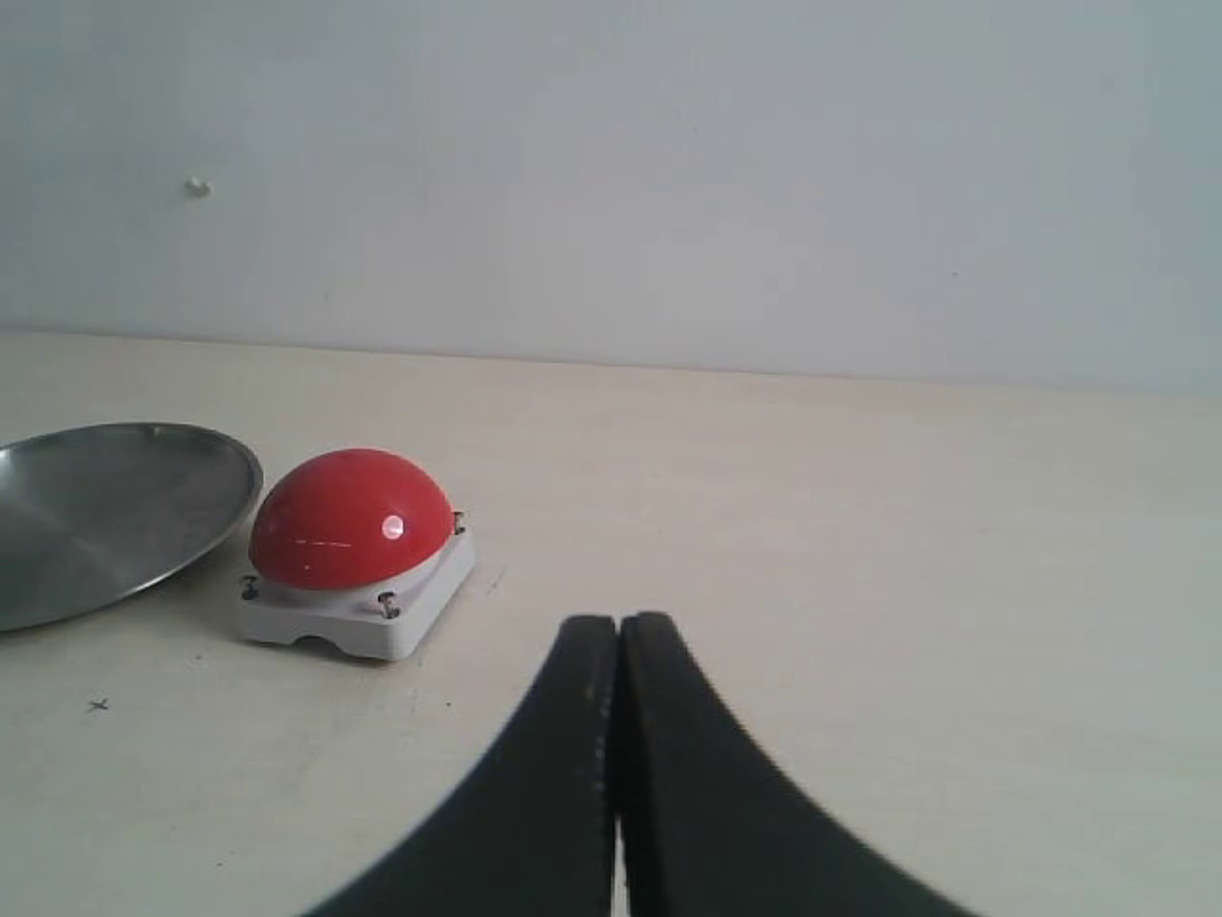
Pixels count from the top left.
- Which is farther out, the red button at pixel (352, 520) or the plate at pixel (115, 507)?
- the plate
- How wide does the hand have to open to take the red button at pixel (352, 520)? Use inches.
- about 4.0 in
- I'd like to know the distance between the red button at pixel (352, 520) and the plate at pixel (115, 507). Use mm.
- about 213 mm
